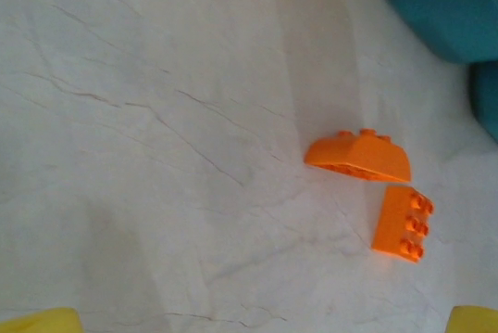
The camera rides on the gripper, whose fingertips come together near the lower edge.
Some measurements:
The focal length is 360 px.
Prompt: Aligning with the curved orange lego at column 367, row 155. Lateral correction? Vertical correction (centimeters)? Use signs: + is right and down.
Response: [5.7, -0.3]

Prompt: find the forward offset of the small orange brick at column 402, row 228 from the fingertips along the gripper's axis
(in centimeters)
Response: 14.0

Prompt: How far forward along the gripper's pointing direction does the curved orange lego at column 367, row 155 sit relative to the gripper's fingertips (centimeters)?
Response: 11.5

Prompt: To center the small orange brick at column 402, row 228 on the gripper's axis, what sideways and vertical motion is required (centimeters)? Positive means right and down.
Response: [9.5, 5.9]

